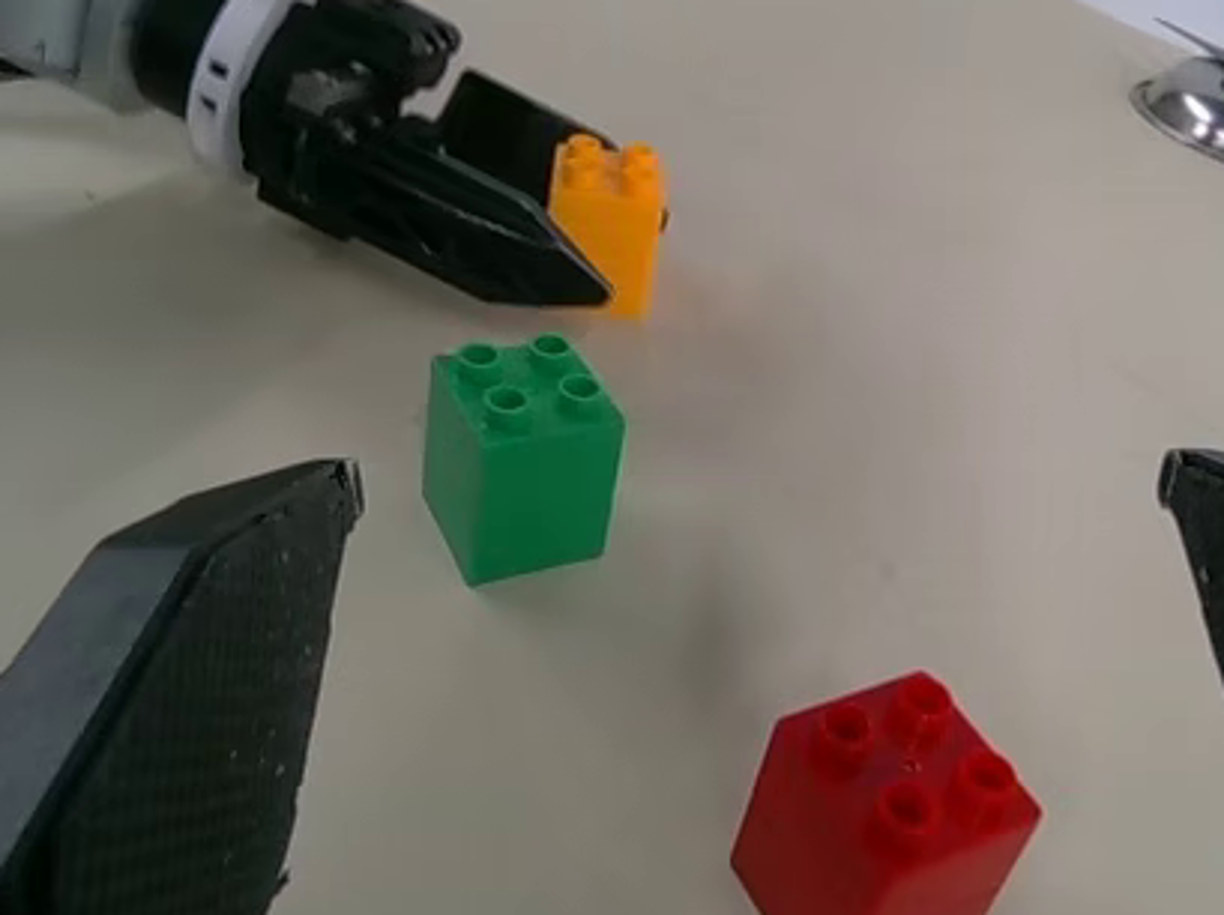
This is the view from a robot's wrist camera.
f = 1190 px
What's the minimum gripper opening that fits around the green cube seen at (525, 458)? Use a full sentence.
Width-wise, the green cube seen at (525, 458) comes in at 4.4 centimeters.

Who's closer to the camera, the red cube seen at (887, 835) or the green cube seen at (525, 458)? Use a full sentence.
The red cube seen at (887, 835) and the green cube seen at (525, 458) differ in depth, and the closer of them is the red cube.

